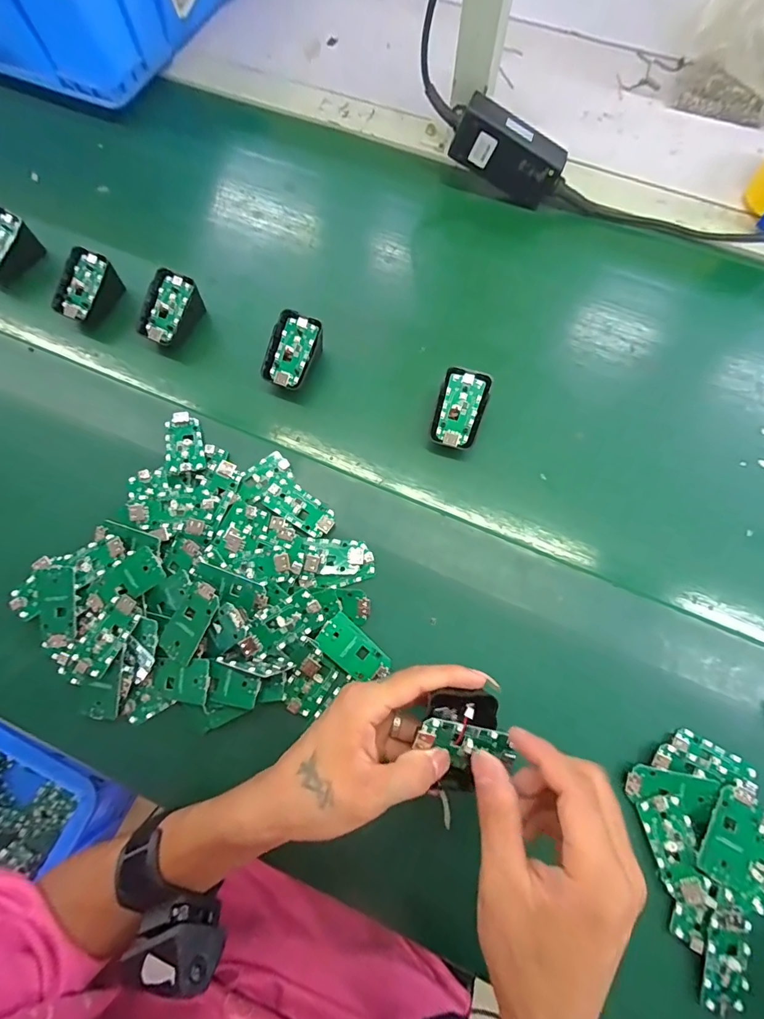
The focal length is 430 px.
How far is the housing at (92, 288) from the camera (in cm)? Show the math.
Edge pixels: (104, 255), (72, 320)
Actual size ≈ 7.3 cm
Size in the image = √((104 − 72)² + (320 − 255)²) = 72 px
Distance from the camera = focal length × actual size ÷ size in the image = 430 × 7.3 ÷ 72 = 43.6 cm
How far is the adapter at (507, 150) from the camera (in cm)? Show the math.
Edge pixels: (459, 121), (555, 186)
Actual size ≈ 12.1 cm
Size in the image = √((555 − 459)² + (186 − 121)²) = 116 px
Distance from the camera = focal length × actual size ÷ size in the image = 430 × 12.1 ÷ 116 = 44.9 cm
